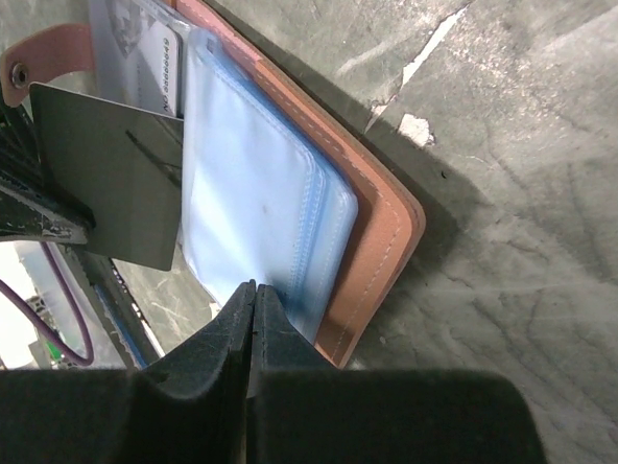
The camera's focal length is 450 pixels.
Quick one: depth of the point at (314, 18)?
(A) 102 mm
(B) 55 mm
(A)
How far from the camera would you say the point at (352, 438) is?
(A) 30 mm
(B) 49 mm
(A)
Is the point at (372, 320) more remote from the camera than the point at (356, 206)?
(A) No
(B) Yes
(B)
Identify whichever of the point at (141, 63) and the point at (8, 218) lies farther from the camera.
(A) the point at (141, 63)
(B) the point at (8, 218)
(B)
Depth of the point at (612, 101) from the viewer?
(A) 38 mm
(B) 21 mm
(C) 69 mm
(D) 12 mm
(C)
Not the pixel distance, the real one: how far is the point at (8, 218) from the point at (372, 320)?
(A) 246 mm
(B) 149 mm
(B)
